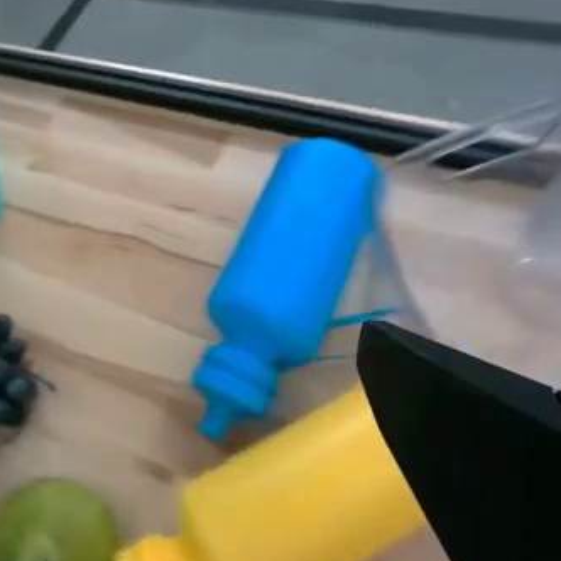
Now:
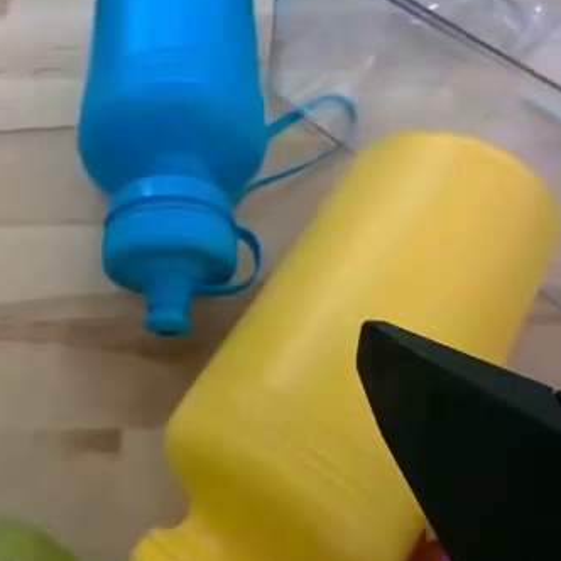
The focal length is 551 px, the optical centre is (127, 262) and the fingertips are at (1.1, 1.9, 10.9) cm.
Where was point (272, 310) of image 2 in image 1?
[255, 455]
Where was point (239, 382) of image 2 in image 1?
[216, 485]
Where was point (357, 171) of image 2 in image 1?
[337, 402]
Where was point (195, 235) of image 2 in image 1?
[236, 393]
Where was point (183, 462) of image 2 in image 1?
[181, 510]
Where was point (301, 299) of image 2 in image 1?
[269, 458]
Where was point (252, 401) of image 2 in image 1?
[217, 498]
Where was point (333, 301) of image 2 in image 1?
[277, 470]
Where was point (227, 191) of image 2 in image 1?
[275, 369]
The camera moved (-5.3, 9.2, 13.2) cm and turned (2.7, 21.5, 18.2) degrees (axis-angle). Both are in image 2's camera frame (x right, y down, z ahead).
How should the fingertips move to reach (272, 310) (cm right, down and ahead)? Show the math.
In image 1: (255, 455)
Lens distortion: small
Corrected for the turn = (255, 455) rotated by (-2.7, -21.5, -18.2) degrees = (106, 460)
Parallax in x = 106 - 272 = -166 px
Pixels from centre = 106 - 127 = -21 px
Depth = (focal length × move right - pixels from centre × move ahead) / parallax = (551 × (-5.3) - (-21) × 13.2) / (-166) = (-2920.3 - (-277.2)) / (-166) = -2643.1 / (-166) = 15.9 cm
Right of the camera = (x - centre x) × depth / focal length = (272 - 127) × 15.9 / 551 = 4.2 cm
Down from the camera = (y - centre y) × depth / focal length = (310 - 262) × 15.9 / 551 = 1.4 cm
Offset = (right, down, depth) - fingertips = (4.2, 1.4, 15.9) - (1.1, 1.9, 10.9) = (3.1, -0.5, 5.0) cm
If I closed now, would that point be between the fingertips? no
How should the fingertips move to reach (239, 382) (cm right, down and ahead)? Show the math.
In image 1: (216, 485)
Lens distortion: small
Corrected for the turn = (216, 485) rotated by (-2.7, -21.5, -18.2) degrees = (81, 506)
Parallax in x = 81 - 239 = -158 px
Pixels from centre = 81 - 127 = -46 px
Depth = (focal length × move right - pixels from centre × move ahead) / parallax = (551 × (-5.3) - (-46) × 13.2) / (-158) = (-2920.3 - (-607.2)) / (-158) = -2313.1 / (-158) = 14.6 cm
Right of the camera = (x - centre x) × depth / focal length = (239 - 127) × 14.6 / 551 = 3.0 cm
Down from the camera = (y - centre y) × depth / focal length = (382 - 262) × 14.6 / 551 = 3.2 cm
Offset = (right, down, depth) - fingertips = (3.0, 3.2, 14.6) - (1.1, 1.9, 10.9) = (1.9, 1.3, 3.7) cm
If I closed now, would that point be between the fingertips? no
